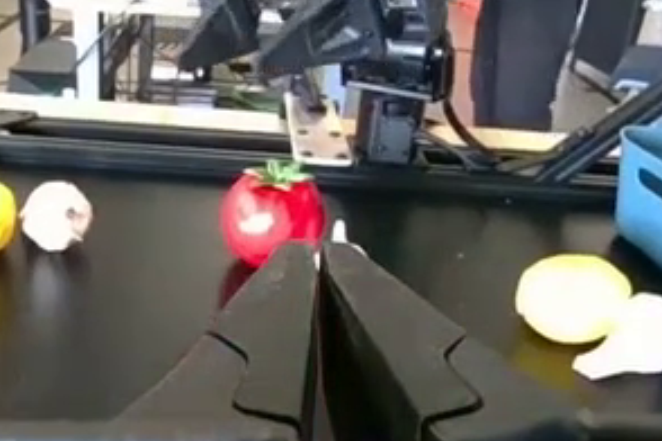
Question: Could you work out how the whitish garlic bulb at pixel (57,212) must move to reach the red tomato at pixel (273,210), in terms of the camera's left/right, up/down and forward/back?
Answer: Right 14.1 cm, up 0.3 cm, back 1.7 cm

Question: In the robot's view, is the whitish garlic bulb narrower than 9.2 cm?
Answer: Yes

